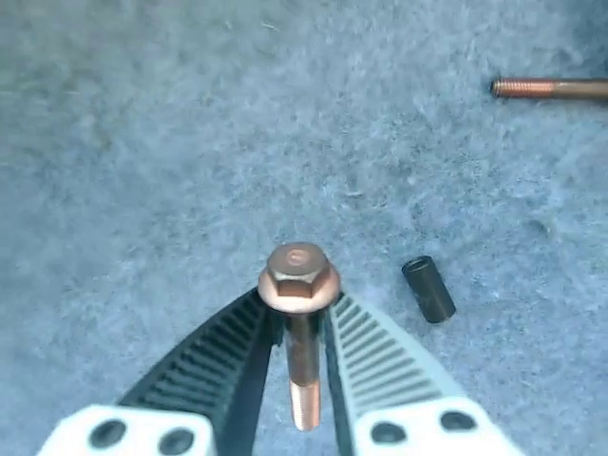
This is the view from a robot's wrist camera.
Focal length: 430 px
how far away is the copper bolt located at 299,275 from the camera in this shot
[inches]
Approx. 3.9 in
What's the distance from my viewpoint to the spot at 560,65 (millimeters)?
Approx. 211 mm
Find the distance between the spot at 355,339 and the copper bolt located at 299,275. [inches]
Approx. 0.8 in
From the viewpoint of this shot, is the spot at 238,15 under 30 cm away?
Yes
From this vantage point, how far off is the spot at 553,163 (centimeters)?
Approx. 22.2 cm
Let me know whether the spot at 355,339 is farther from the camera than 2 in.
Yes
